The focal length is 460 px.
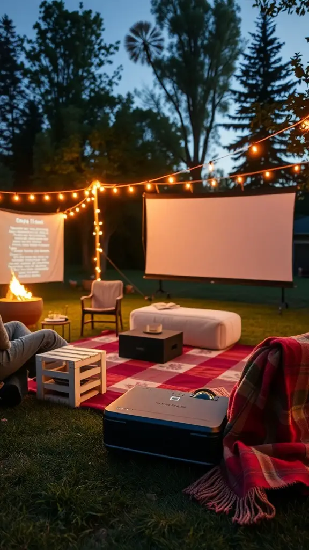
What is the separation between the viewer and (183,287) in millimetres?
12531

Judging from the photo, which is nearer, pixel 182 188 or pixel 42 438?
pixel 42 438

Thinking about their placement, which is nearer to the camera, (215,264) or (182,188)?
(215,264)

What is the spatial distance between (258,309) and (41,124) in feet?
42.2

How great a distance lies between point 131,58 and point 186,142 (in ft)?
11.2

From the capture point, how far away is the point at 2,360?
3199 mm

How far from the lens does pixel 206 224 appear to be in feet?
28.1

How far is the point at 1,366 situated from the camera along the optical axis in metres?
3.21

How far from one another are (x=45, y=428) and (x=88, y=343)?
8.20 ft

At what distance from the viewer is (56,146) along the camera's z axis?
13.8 meters

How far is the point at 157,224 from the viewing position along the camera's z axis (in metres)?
9.02

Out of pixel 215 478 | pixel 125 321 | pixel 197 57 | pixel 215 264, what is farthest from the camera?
pixel 197 57

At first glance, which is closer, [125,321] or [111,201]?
[125,321]

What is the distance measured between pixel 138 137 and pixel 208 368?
11.4 m

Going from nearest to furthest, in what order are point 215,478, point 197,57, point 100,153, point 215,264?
point 215,478
point 215,264
point 100,153
point 197,57

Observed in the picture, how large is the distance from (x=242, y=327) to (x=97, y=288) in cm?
214

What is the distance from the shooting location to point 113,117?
1449 cm

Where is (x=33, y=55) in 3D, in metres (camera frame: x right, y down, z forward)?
(-3.89, -7.07, 14.65)

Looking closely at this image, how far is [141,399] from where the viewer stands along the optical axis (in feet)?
8.88

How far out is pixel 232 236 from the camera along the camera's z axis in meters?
8.31

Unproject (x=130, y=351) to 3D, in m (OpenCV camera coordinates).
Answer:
(-0.25, 0.80, 4.77)

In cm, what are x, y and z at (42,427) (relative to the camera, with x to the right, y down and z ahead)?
(-73, 99, 296)

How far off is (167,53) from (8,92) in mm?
6743
